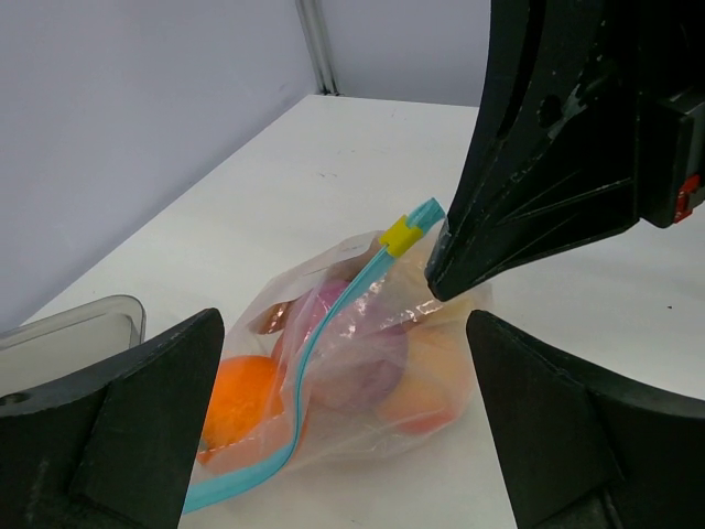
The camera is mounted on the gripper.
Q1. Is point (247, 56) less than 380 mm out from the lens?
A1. No.

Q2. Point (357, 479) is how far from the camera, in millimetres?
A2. About 313 mm.

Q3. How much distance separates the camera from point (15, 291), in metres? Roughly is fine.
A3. About 0.52 m.

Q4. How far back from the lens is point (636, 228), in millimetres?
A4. About 424 mm.

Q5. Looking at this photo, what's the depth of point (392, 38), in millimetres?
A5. About 742 mm.

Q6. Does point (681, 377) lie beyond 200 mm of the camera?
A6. Yes.

